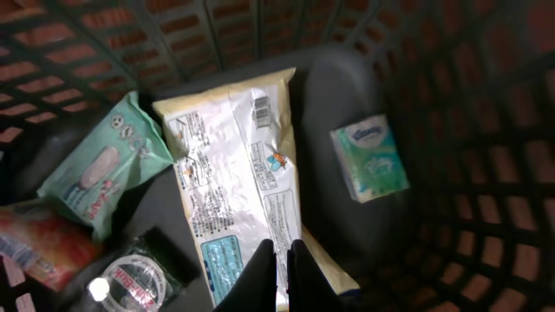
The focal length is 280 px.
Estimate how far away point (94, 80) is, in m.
0.213
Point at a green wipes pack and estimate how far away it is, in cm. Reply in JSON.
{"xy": [109, 165], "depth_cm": 22.8}
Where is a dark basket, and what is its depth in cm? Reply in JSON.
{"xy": [486, 130], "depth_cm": 18.5}
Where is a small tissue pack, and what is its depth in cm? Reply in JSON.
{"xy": [369, 159], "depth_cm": 25.8}
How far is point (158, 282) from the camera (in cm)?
23.4
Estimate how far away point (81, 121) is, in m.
0.258
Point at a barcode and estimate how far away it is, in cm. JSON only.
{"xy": [263, 110], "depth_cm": 23.6}
